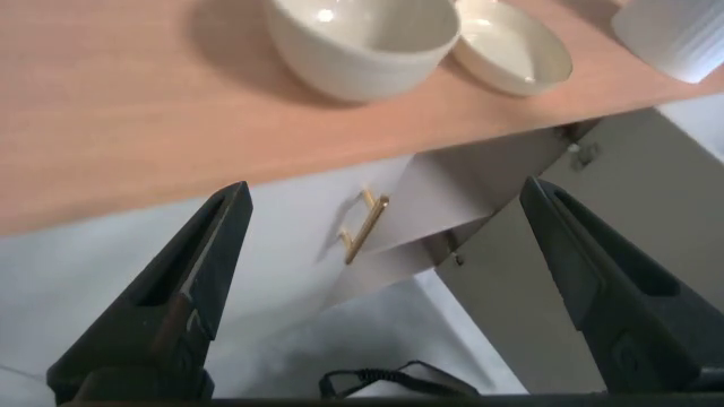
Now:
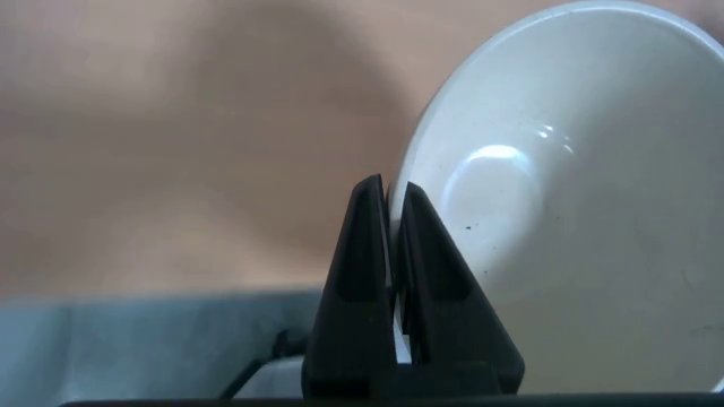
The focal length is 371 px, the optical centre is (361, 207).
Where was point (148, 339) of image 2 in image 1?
out of view
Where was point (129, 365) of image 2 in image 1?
out of view
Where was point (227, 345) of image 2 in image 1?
out of view
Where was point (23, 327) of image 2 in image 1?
out of view
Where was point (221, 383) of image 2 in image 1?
out of view
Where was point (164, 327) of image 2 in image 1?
out of view
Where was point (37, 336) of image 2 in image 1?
out of view
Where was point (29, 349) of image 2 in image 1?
out of view
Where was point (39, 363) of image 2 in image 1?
out of view
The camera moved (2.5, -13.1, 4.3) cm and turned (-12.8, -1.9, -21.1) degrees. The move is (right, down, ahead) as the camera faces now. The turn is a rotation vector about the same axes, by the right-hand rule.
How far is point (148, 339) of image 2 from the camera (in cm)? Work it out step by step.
In image 1: out of view, so can't triangulate
Estimated depth ≈ 81.9 cm
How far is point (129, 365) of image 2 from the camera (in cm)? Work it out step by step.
In image 1: out of view, so can't triangulate
Estimated depth ≈ 79.6 cm
